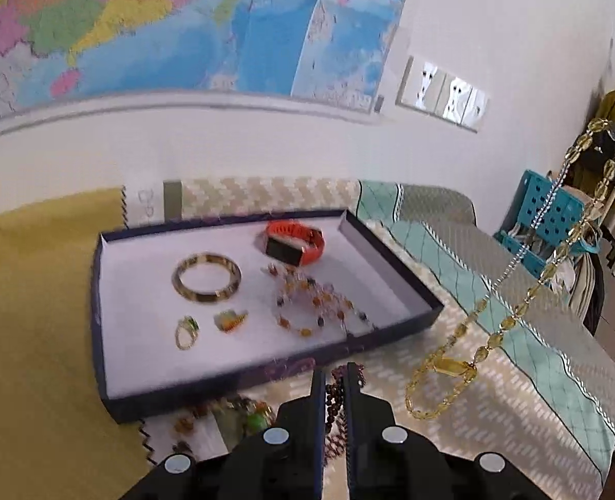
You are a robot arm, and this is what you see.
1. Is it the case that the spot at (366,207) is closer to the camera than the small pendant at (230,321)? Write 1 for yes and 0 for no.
0
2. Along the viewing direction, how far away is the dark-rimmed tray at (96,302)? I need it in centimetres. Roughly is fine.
20 centimetres.
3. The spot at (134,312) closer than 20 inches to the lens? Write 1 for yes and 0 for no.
1
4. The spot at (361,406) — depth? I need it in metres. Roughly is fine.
0.08 metres.
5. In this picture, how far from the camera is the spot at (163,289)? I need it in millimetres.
261 millimetres.
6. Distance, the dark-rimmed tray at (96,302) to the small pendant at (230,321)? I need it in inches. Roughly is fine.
4 inches.
